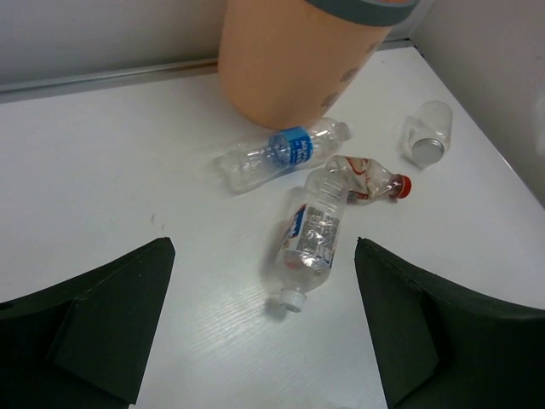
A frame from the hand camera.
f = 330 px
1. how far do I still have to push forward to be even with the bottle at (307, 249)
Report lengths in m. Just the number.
0.137
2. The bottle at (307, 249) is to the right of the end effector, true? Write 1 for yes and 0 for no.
1
